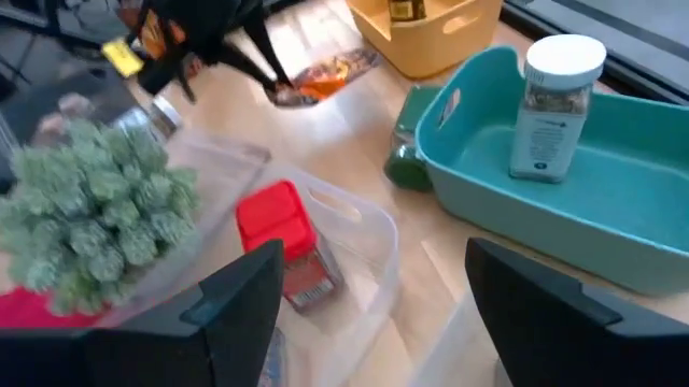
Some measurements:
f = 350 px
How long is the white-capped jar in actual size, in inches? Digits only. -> 4.4
